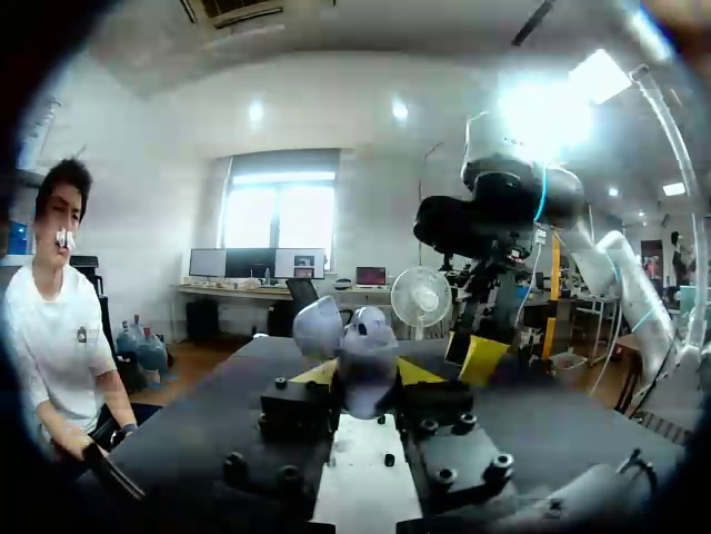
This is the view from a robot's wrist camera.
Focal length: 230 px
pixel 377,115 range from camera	2.01 meters
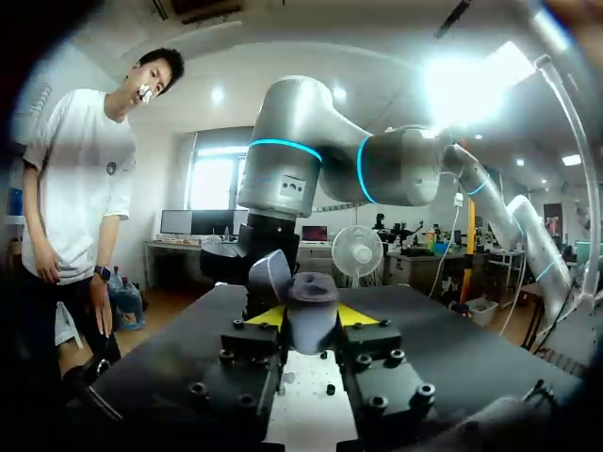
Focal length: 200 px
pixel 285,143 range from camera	0.20 meters
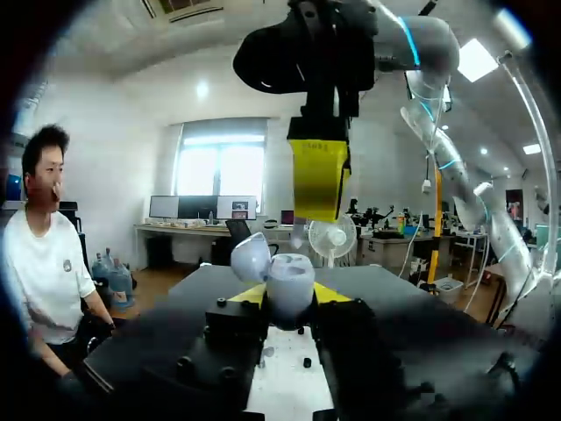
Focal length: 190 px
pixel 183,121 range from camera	2.51 meters
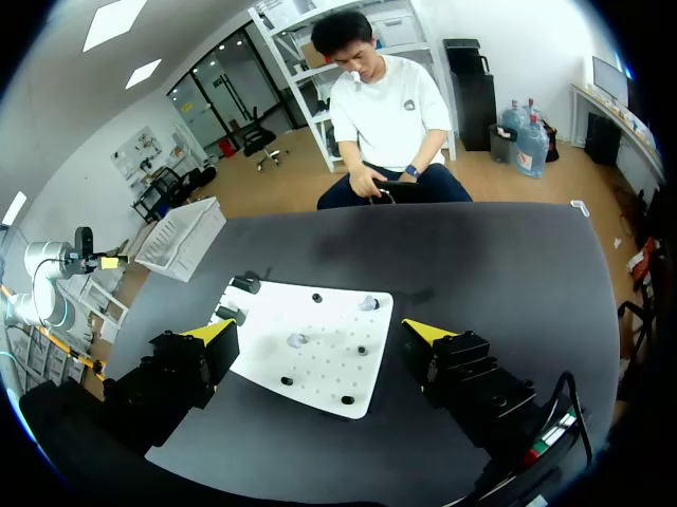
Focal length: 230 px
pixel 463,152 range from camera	1.56 meters
